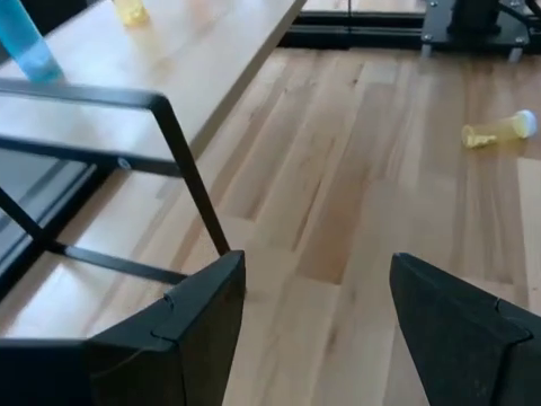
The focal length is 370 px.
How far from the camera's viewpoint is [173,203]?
0.360 m

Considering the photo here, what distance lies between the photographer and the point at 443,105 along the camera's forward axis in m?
0.395

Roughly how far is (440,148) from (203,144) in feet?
0.850

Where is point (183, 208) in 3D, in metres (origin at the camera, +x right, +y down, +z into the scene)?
(-0.083, 0.005, 0.354)

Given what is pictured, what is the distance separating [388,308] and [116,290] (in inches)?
8.45

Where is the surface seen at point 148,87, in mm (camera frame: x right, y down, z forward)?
(-74, -70, 227)

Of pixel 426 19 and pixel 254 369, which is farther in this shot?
pixel 426 19

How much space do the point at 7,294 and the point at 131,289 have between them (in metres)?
0.110

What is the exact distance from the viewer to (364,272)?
0.911 feet

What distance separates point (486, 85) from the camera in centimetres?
40.6

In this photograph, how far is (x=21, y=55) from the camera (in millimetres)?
244

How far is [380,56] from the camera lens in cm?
48.1

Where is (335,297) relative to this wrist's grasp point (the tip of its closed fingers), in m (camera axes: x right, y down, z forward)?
(0.032, 0.050, 0.160)

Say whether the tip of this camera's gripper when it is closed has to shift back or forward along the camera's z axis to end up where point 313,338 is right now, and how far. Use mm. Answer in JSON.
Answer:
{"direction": "forward", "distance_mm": 142}

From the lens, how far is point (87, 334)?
281mm

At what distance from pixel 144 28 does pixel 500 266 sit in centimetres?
32.8

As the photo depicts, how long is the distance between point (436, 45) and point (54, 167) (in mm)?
467

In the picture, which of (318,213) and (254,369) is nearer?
(254,369)

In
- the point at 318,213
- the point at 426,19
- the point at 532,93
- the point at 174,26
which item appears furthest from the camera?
the point at 426,19

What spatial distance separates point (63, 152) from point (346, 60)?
392 millimetres

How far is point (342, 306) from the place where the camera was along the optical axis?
0.263 metres

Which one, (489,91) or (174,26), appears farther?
(489,91)

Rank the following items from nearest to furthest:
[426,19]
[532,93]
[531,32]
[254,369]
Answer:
[254,369] < [532,93] < [531,32] < [426,19]

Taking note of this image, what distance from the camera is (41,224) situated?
13.40 inches

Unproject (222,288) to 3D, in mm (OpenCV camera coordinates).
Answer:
(-10, 18, 80)

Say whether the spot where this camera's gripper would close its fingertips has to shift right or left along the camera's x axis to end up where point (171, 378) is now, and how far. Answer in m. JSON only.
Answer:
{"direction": "left", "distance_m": 0.031}

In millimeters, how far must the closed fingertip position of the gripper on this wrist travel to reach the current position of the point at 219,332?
42
